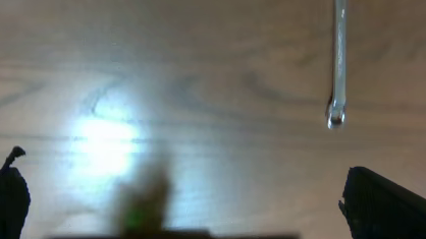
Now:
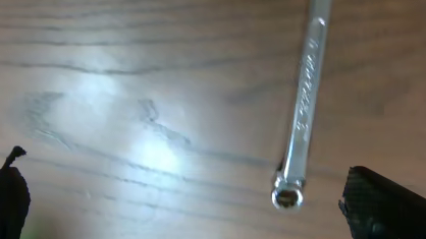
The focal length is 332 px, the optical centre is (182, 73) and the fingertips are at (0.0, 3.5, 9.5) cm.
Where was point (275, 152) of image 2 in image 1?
[326, 91]
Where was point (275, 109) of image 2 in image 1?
[322, 67]
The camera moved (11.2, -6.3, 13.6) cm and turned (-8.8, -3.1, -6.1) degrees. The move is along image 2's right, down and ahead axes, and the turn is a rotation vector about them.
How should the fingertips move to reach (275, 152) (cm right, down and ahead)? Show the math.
In image 1: (326, 91)
Lens distortion: small
Without the rotation = (326, 91) rotated by (8.8, 3.1, 6.1) degrees = (348, 56)
Shift in y = 56 - 152 = -96 px
Pixels from centre = 56 - 73 = -17 px
Depth = (focal length * move down - pixels from centre * move ahead) / shift = (332 * (-6.3) - (-17) * 13.6) / (-96) = (-2091.6 - (-231.2)) / (-96) = -1860.4 / (-96) = 19.4 cm
Right of the camera = (x - centre x) * depth / focal length = (275 - 182) * 19.4 / 332 = 5.4 cm
Down from the camera = (y - centre y) * depth / focal length = (152 - 73) * 19.4 / 332 = 4.6 cm
Offset = (right, down, depth) - fingertips = (5.4, 4.6, 19.4) - (0.0, 3.5, 9.5) = (5.4, 1.1, 9.9) cm
Between the fingers? no
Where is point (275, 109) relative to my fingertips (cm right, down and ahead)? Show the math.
In image 1: (322, 67)
Lens distortion: small
Without the rotation = (322, 67) rotated by (8.8, 3.1, 6.1) degrees = (348, 31)
Shift in y = 31 - 109 = -78 px
Pixels from centre = 31 - 73 = -42 px
Depth = (focal length * move down - pixels from centre * move ahead) / shift = (332 * (-6.3) - (-42) * 13.6) / (-78) = (-2091.6 - (-571.2)) / (-78) = -1520.4 / (-78) = 19.5 cm
Right of the camera = (x - centre x) * depth / focal length = (275 - 182) * 19.5 / 332 = 5.5 cm
Down from the camera = (y - centre y) * depth / focal length = (109 - 73) * 19.5 / 332 = 2.1 cm
Offset = (right, down, depth) - fingertips = (5.5, 2.1, 19.5) - (0.0, 3.5, 9.5) = (5.5, -1.4, 10.0) cm
Between the fingers? no
